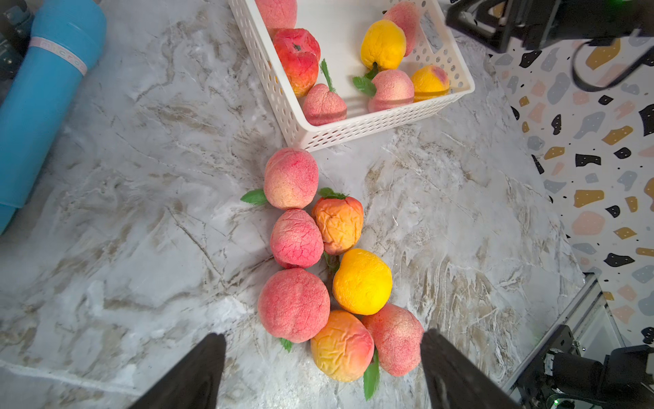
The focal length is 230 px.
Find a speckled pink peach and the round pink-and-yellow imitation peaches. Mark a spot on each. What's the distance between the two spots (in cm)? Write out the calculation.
Speckled pink peach: at (393, 339), depth ~ 24.5 cm
Round pink-and-yellow imitation peaches: at (294, 304), depth ~ 21.6 cm
Offset across the image ~ 11.2 cm
Depth offset = 24.5 - 21.6 = 2.9 cm
Distance = sqrt(offset across the image**2 + depth offset**2) = sqrt(11.2**2 + 2.9**2) = 11.6 cm
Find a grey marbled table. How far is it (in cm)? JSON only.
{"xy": [141, 177], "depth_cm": 24.4}
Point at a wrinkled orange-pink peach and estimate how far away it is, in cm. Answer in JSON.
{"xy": [341, 345], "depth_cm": 23.0}
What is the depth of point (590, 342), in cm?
50.2
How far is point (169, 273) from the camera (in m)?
0.237
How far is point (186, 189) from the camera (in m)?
0.258
